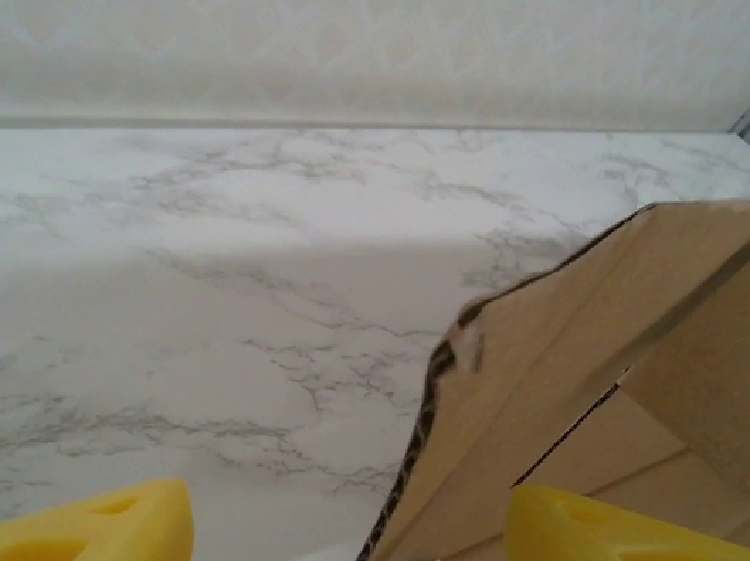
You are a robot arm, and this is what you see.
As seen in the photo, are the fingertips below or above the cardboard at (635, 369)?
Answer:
below
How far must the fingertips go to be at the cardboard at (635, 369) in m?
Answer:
0.072 m
